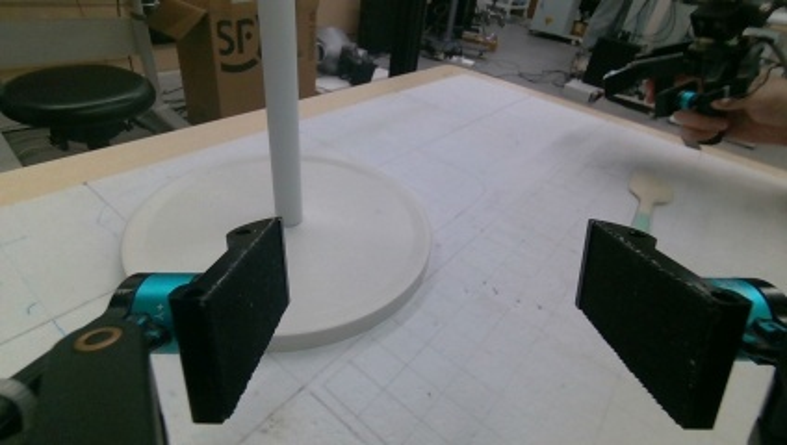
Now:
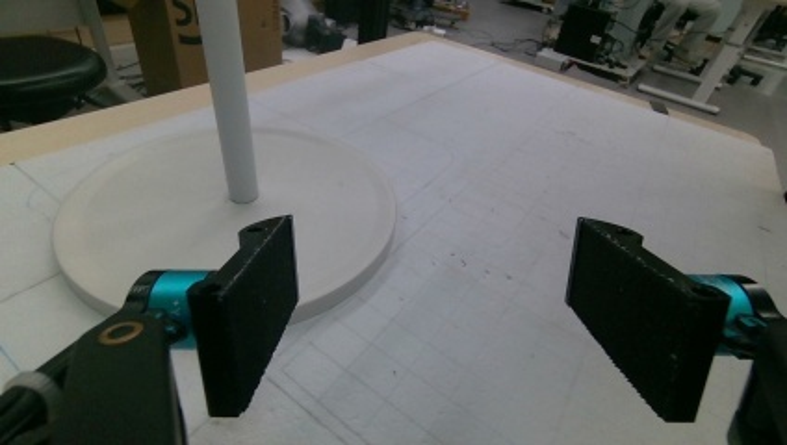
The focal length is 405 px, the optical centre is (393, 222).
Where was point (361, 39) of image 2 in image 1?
[393, 70]
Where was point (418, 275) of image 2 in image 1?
[451, 301]
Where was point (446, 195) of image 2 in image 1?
[478, 225]
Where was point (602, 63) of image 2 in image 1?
[631, 95]
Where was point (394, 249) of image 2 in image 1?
[428, 275]
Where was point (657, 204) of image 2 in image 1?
[689, 241]
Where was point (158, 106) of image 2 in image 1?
[210, 133]
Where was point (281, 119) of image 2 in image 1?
[321, 147]
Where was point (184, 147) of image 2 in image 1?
[234, 172]
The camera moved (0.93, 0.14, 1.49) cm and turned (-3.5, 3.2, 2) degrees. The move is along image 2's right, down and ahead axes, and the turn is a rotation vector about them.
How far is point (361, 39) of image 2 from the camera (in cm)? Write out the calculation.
Same point in image 1: (393, 70)
Lens distortion: small
Corrected for the turn = (393, 70) rotated by (3.5, -3.2, -2) degrees = (364, 41)
Parallax in x = 364 - 361 = 3 px, too small to triangulate
Depth ~ 150.8 cm
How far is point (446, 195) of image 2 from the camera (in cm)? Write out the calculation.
Same point in image 1: (478, 225)
Lens distortion: small
Corrected for the turn = (478, 225) rotated by (3.5, -3.2, -2) degrees = (454, 198)
Parallax in x = 454 - 446 = 8 px, too small to triangulate
Depth ~ 32.9 cm
